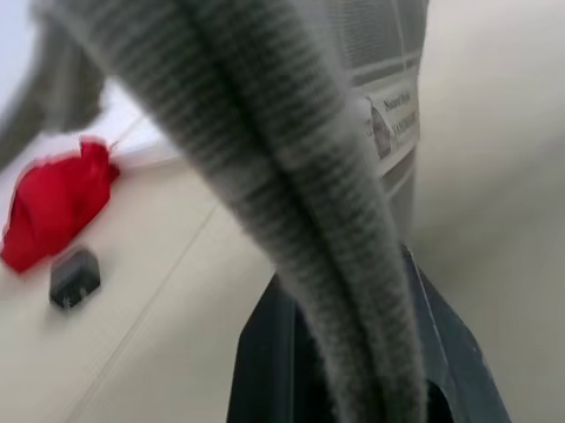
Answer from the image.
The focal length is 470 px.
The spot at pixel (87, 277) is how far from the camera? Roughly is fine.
14 inches.
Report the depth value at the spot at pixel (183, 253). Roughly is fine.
14 inches.
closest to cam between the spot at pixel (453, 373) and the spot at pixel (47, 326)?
The spot at pixel (453, 373).
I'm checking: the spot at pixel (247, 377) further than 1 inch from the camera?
Yes.
